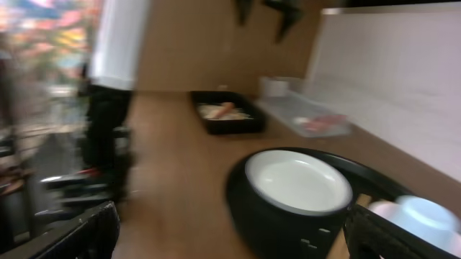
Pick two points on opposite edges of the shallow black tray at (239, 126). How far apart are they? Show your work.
Real size ≈ 20.5 cm
Opposite edges: (196, 112), (262, 112)
Apparent size = 262 - 196 = 66 px
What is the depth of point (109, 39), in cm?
32.6
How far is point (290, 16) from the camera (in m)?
0.45
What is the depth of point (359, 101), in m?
0.81
